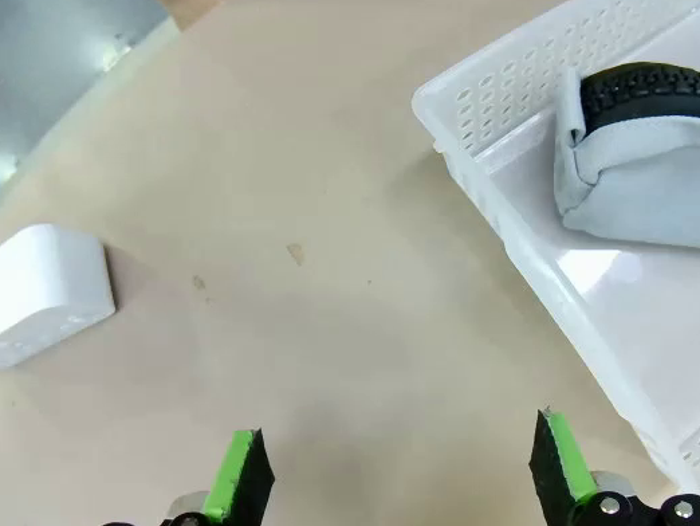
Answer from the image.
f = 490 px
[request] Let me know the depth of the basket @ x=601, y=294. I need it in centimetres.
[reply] I'd say 22.4 centimetres.
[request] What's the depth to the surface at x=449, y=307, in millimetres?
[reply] Depth: 240 millimetres.
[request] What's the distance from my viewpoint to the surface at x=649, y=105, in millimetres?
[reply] The surface at x=649, y=105 sits about 153 millimetres away.
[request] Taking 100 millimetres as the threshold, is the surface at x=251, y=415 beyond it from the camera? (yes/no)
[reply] Yes.
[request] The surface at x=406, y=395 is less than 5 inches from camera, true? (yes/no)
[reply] No.
